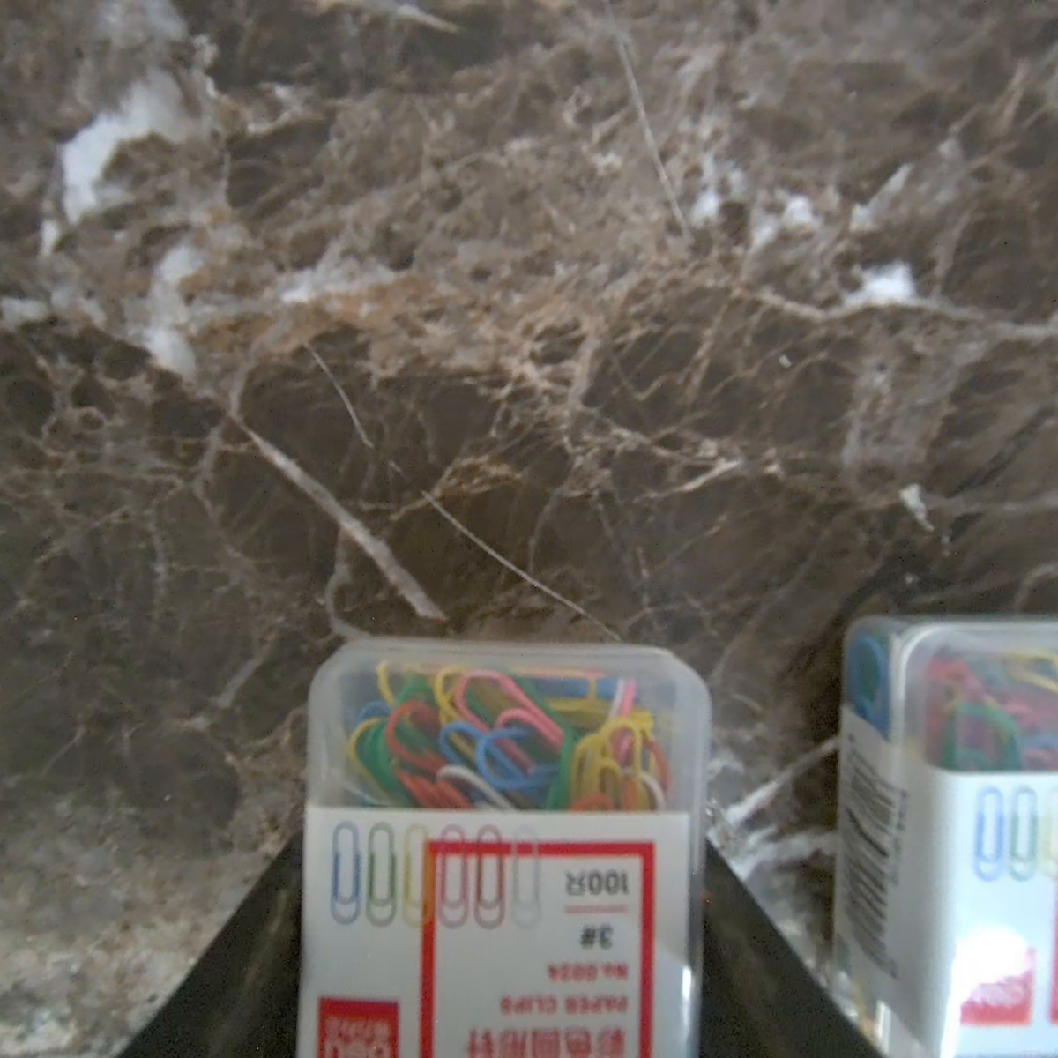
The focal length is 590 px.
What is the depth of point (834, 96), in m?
0.10
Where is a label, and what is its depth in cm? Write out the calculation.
Location: (497, 931)
Endpoints: (304, 932), (688, 939)
Span in the image = sqrt((688 - 304)^2 + (939 - 932)^2) = 384 px
Actual span ≈ 4.7 cm
Distance from the camera = focal length * actual span / span in the image = 590 * 4.7 / 384 = 7.2 cm
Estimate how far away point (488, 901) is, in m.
0.07
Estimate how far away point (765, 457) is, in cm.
9.8
